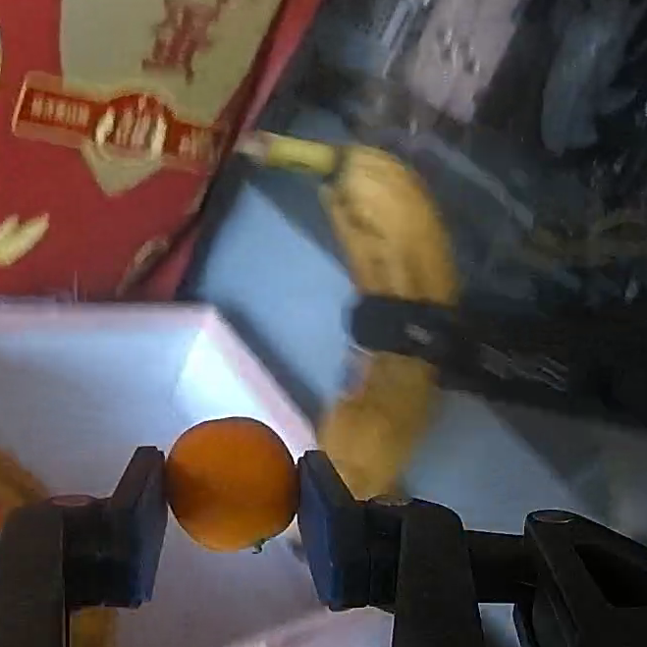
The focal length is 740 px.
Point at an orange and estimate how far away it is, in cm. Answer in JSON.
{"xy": [231, 482], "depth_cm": 13.4}
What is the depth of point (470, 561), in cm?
8.5
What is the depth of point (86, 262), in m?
0.388
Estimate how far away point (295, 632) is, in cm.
25.8
